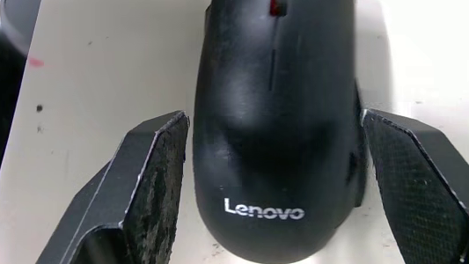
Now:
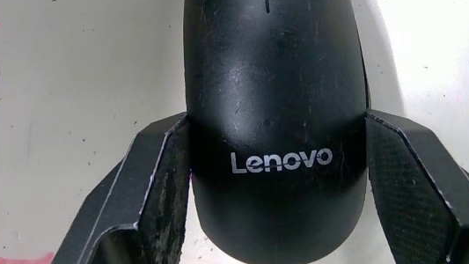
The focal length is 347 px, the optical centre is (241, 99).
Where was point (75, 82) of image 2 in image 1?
[106, 115]
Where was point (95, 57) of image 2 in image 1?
[123, 93]
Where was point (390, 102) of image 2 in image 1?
hidden
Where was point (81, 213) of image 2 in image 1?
on the gripper
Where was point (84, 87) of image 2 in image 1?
[114, 119]
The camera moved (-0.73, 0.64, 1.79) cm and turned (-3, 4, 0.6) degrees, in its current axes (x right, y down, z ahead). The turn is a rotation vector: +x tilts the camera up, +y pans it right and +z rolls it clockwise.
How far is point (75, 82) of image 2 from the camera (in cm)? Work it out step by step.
Same point in image 1: (106, 115)
Lens distortion: small
Corrected for the turn = (106, 115) rotated by (3, -4, -0.6) degrees = (78, 99)
Shift in y = 99 - 82 = 17 px
Pixels from centre = 99 - 99 = 0 px
Depth = (focal length * move down - pixels from centre * move ahead) / shift = (347 * 0.64 - 0 * 1.79) / 17 = (222.08 - 0) / 17 = 222.08 / 17 = 13.1 cm
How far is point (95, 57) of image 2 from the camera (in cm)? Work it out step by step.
Same point in image 1: (123, 93)
Lens distortion: small
Corrected for the turn = (123, 93) rotated by (3, -4, -0.6) degrees = (95, 76)
Shift in y = 76 - 57 = 19 px
Pixels from centre = 76 - 99 = -23 px
Depth = (focal length * move down - pixels from centre * move ahead) / shift = (347 * 0.64 - (-23) * 1.79) / 19 = (222.08 - (-41.17)) / 19 = 263.25 / 19 = 13.9 cm
